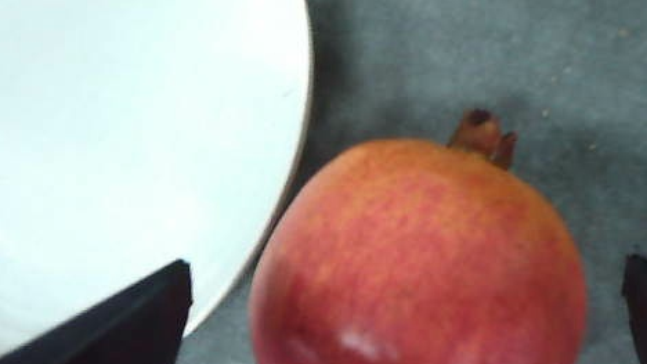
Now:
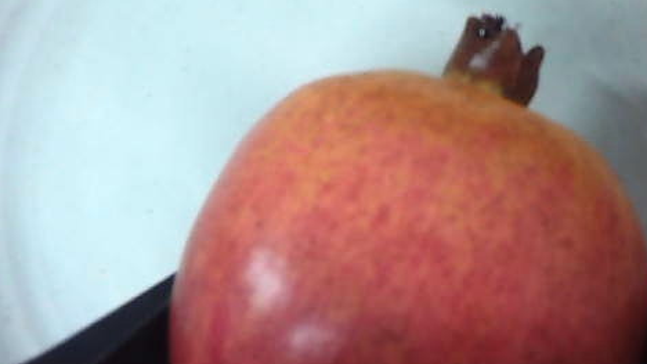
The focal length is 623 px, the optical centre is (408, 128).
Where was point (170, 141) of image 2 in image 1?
[1, 126]
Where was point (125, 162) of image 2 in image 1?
out of view
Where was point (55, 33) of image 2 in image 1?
out of view
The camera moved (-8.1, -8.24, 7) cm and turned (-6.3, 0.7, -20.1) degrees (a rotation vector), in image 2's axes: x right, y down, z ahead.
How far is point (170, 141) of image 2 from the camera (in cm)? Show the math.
In image 1: (1, 126)
Lens distortion: small
With the camera's turn undone = (1, 126) rotated by (6.3, -0.7, 20.1) degrees = (21, -87)
Parallax in y = -87 - 141 = -228 px
Pixels from centre = -87 - 128 = -215 px
Depth = (focal length · move down - pixels from centre · move ahead) / parallax = (623 · (-8.24) - (-215) · 7) / (-228) = (-5133.52 - (-1505)) / (-228) = -3628.52 / (-228) = 15.9 cm
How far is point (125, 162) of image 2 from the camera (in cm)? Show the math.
In image 1: out of view, so can't triangulate
Depth by eye ≈ 16.1 cm
